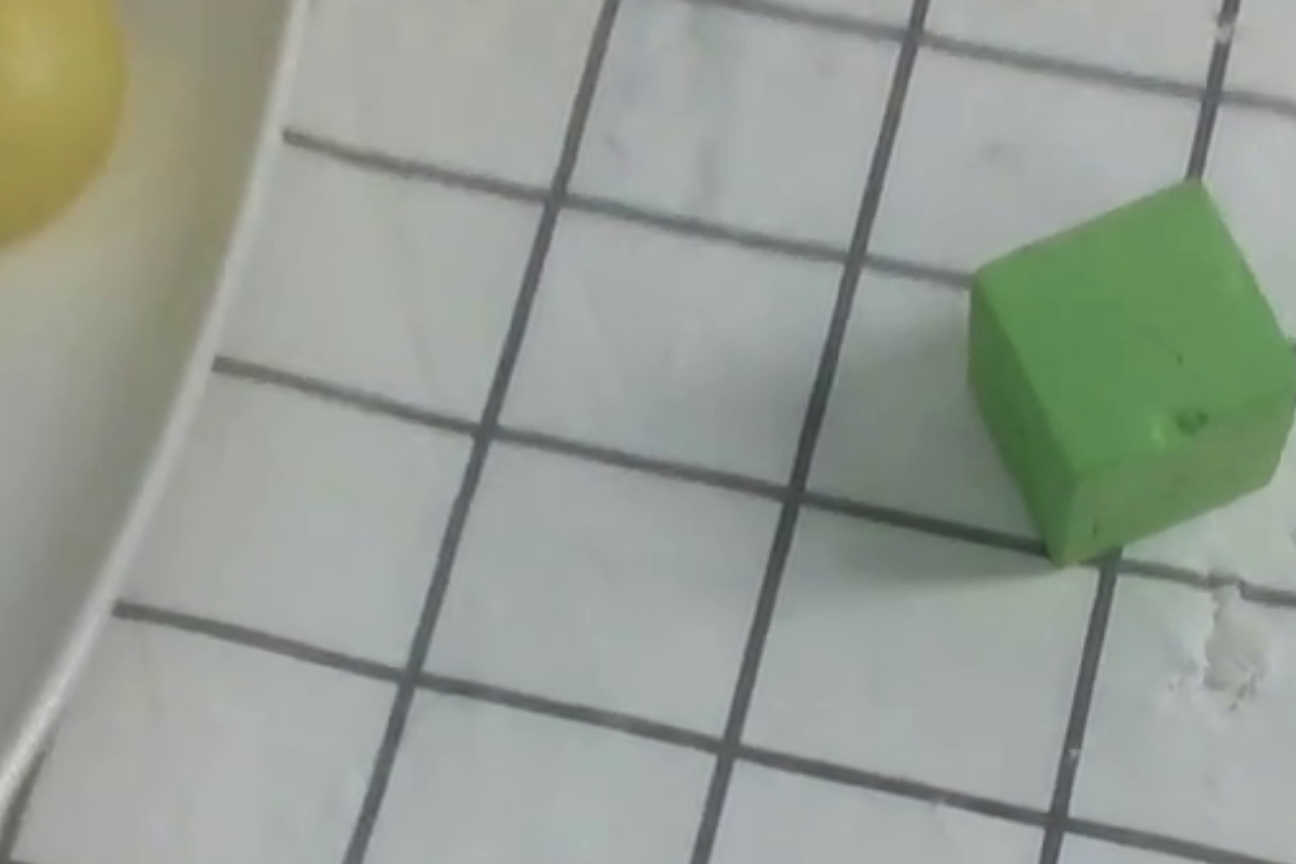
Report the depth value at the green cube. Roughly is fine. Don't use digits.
Thirty-two centimetres
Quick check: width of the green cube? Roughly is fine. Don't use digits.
Four centimetres
